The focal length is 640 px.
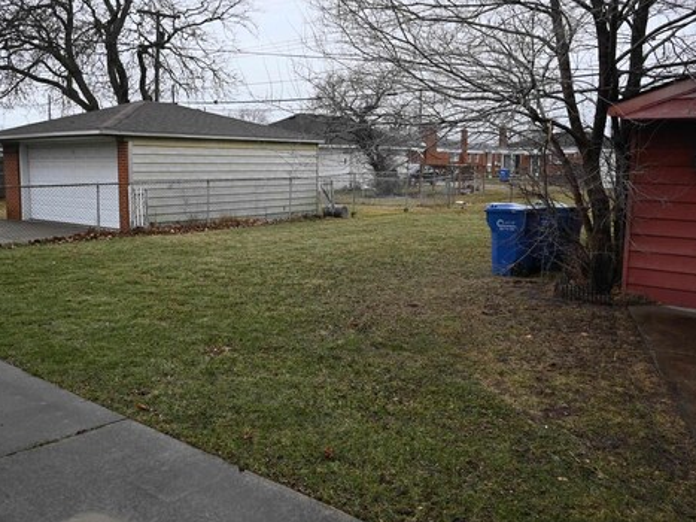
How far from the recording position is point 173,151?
1649 cm

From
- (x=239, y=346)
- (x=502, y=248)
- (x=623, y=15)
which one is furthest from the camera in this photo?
(x=502, y=248)

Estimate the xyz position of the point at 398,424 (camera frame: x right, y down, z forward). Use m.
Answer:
(0.31, 1.02, 4.06)

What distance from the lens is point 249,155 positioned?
18.7 m

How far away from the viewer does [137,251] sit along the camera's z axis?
1173 centimetres

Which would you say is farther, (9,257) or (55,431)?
(9,257)

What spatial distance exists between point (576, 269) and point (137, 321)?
5.15 m

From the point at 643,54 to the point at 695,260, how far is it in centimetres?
239

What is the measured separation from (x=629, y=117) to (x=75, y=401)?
6.01m

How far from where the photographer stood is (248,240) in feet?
44.5

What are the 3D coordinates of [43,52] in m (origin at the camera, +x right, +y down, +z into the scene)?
(-12.06, -8.24, 24.95)

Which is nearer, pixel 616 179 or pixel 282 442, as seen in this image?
pixel 282 442

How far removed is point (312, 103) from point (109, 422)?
223 inches

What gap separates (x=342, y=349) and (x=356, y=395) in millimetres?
1125

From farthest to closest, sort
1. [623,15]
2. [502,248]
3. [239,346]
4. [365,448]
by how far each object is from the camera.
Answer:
[502,248] > [623,15] > [239,346] > [365,448]

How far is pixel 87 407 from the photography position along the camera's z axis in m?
4.25

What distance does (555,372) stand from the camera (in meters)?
5.20

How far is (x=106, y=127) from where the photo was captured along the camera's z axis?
598 inches

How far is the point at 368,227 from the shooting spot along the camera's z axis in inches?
649

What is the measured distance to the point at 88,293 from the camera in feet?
25.9

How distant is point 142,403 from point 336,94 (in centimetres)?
464

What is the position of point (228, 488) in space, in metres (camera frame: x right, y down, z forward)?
(-0.60, 1.14, 3.25)
